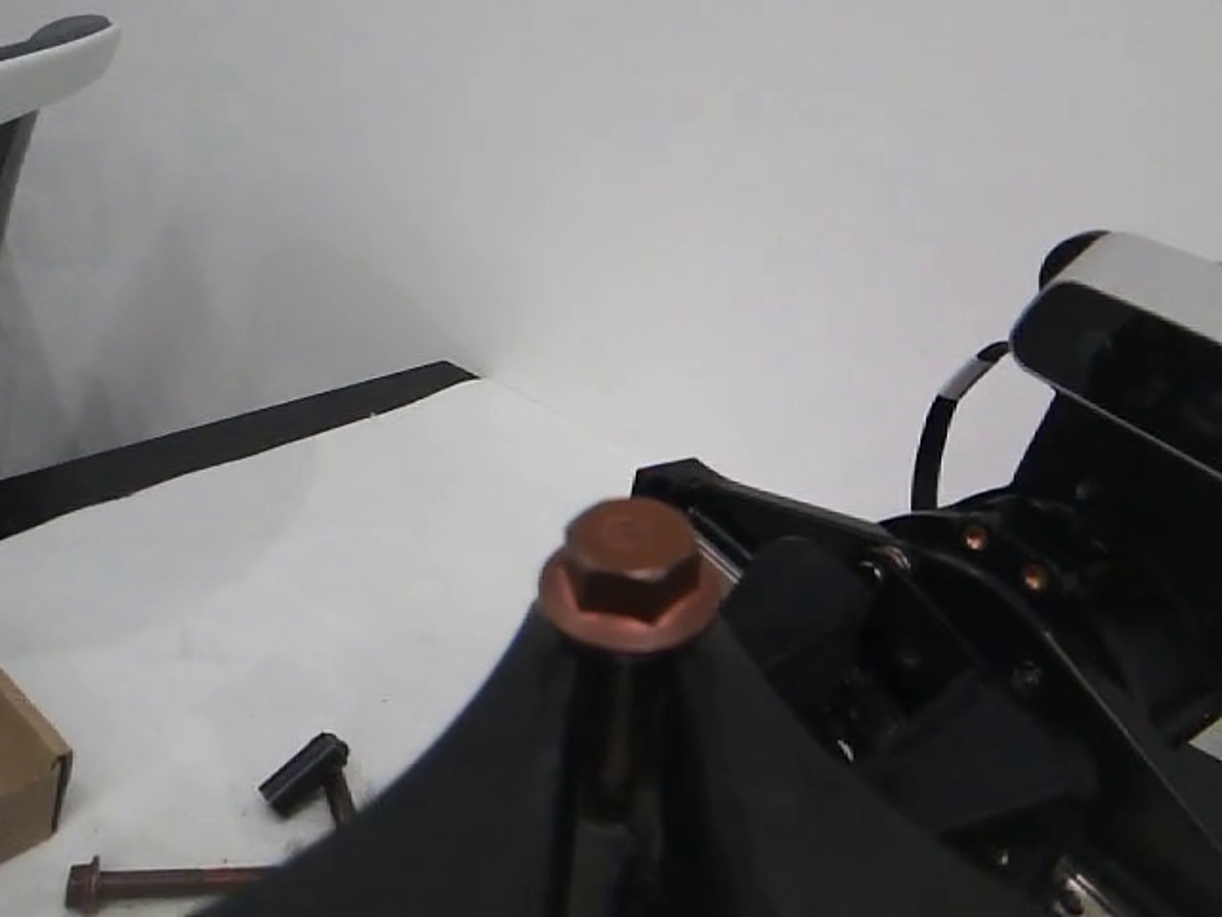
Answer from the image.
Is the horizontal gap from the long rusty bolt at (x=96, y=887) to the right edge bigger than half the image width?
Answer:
yes
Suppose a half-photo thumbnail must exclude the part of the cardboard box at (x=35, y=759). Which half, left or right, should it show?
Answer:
right
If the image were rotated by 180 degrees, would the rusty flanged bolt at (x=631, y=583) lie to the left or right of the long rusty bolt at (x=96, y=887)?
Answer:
left
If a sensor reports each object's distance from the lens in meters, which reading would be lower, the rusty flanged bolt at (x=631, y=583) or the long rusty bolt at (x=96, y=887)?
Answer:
the rusty flanged bolt
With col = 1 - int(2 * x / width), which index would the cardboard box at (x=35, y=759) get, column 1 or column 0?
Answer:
column 1
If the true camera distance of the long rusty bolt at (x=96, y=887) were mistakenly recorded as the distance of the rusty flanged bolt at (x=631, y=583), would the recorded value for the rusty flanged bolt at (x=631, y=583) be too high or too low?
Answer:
too high
